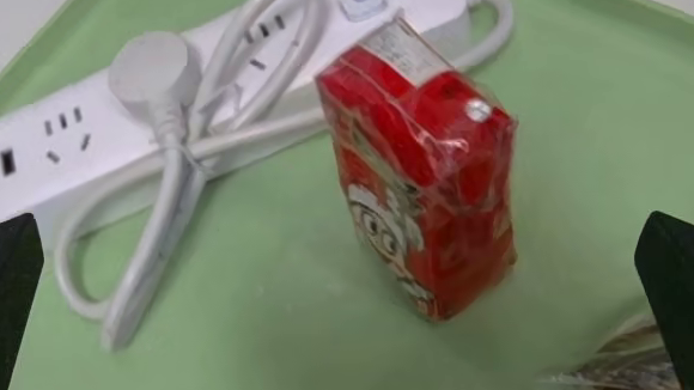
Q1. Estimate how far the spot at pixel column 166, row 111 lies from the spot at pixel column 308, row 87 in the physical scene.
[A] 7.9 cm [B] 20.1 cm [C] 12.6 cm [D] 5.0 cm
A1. D

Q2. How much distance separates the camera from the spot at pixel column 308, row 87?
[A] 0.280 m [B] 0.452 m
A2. A

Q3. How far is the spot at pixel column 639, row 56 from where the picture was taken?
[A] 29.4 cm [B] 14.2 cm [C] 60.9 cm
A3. A

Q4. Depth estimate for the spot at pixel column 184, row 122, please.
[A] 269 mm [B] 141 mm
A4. A

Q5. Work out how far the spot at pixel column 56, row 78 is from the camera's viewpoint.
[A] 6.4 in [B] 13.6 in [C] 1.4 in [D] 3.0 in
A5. B

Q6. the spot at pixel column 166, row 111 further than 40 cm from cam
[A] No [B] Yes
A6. A

